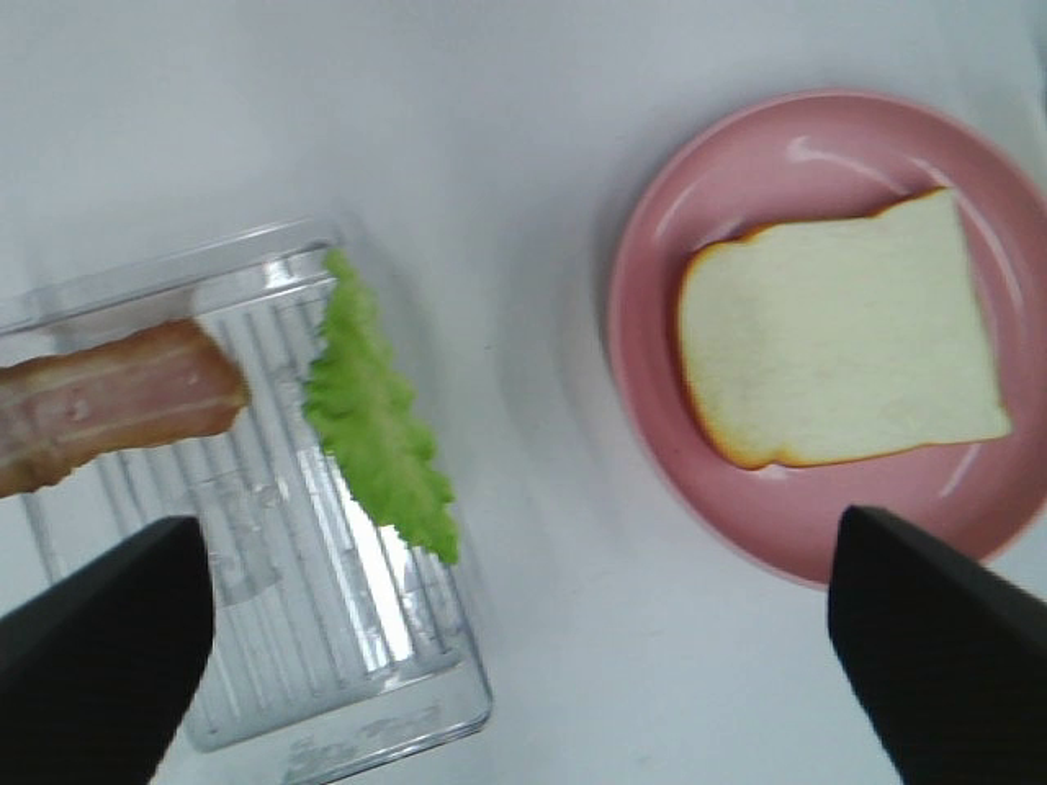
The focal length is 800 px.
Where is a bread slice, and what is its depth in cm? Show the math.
Pixel: (835, 344)
Opposite edges: (684, 375), (978, 310)
Size in pixels = √((978 − 684)² + (375 − 310)²) = 301 px
Physical size ≈ 12.7 cm
Depth = focal length × physical size ÷ size in pixels = 800 × 12.7 ÷ 301 = 33.8 cm
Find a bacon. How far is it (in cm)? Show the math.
Pixel: (161, 385)
Opposite edges: (95, 347), (126, 447)
Size in pixels = √((126 − 95)² + (447 − 347)²) = 105 px
Physical size ≈ 4.2 cm
Depth = focal length × physical size ÷ size in pixels = 800 × 4.2 ÷ 105 = 32.0 cm
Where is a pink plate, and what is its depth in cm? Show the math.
Pixel: (838, 154)
Opposite edges: (827, 92), (827, 576)
Size in pixels = 576 − 92 = 484 px
Physical size ≈ 20.1 cm
Depth = focal length × physical size ÷ size in pixels = 800 × 20.1 ÷ 484 = 33.2 cm
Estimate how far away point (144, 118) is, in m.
0.34
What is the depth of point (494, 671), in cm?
34.6
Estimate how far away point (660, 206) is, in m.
0.34
